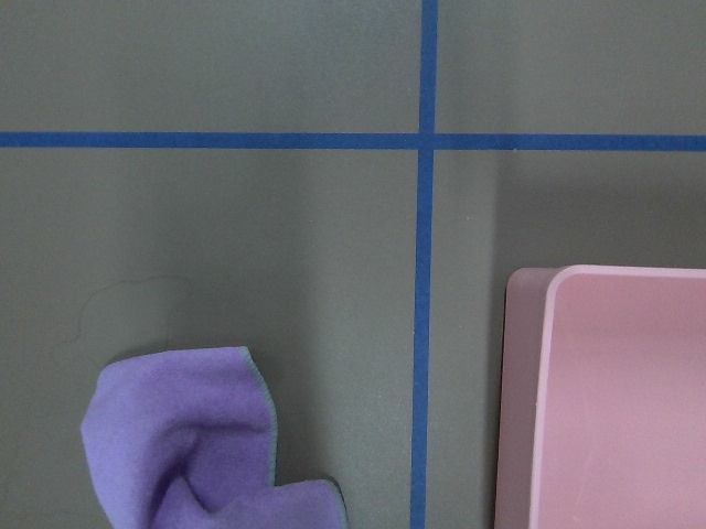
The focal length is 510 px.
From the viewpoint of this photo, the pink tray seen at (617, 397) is 13.0 in away.
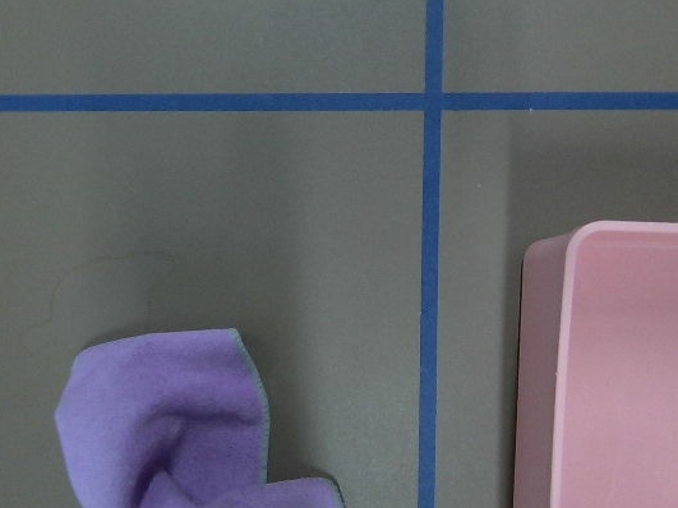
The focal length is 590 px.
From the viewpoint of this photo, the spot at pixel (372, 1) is 13.5 in away.
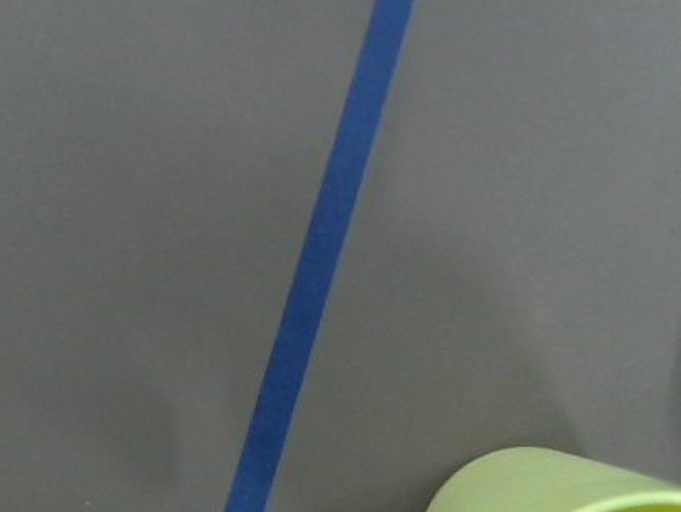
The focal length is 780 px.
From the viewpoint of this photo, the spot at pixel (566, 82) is 8.1 in away.
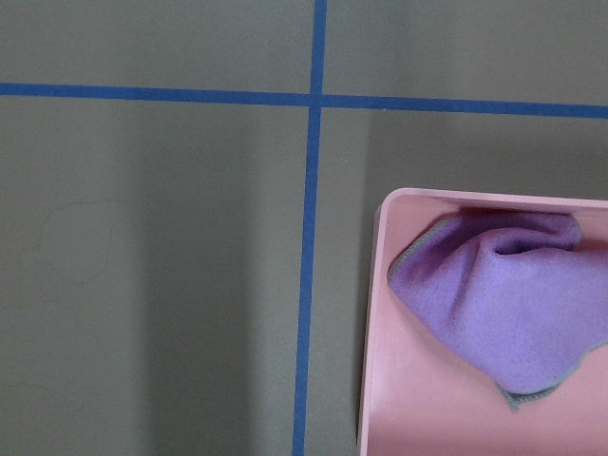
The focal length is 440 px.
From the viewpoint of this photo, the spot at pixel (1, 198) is 14.7 in away.
